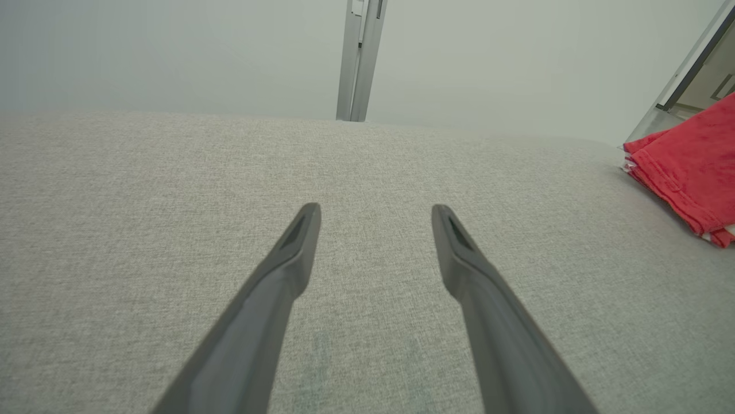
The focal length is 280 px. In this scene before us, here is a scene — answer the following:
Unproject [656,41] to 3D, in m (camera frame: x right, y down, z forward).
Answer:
(0.817, -0.439, 0.739)

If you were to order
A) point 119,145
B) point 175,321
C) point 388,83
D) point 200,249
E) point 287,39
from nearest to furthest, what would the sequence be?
point 175,321
point 200,249
point 119,145
point 287,39
point 388,83

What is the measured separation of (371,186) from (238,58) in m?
0.49

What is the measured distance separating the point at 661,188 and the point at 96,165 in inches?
24.29

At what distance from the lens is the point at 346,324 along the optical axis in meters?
0.15

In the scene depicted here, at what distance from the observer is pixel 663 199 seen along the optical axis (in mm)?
352

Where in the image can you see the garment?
(688, 167)

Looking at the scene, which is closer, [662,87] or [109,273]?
[109,273]

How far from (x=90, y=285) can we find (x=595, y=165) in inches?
22.40

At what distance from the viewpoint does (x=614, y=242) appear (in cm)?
25.6

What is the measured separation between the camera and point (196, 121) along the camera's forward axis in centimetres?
31.9

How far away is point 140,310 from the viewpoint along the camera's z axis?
5.54 inches

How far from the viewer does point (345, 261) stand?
18.6 centimetres

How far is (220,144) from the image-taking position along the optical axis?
0.28 metres

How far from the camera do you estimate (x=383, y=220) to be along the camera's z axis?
0.22m

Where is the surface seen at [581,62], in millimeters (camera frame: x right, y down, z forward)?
(586, -364, 739)

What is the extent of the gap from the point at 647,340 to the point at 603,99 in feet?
3.05

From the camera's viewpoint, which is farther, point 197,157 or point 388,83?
point 388,83

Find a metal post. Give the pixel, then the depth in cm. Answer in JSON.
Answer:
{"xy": [360, 57], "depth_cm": 61.8}
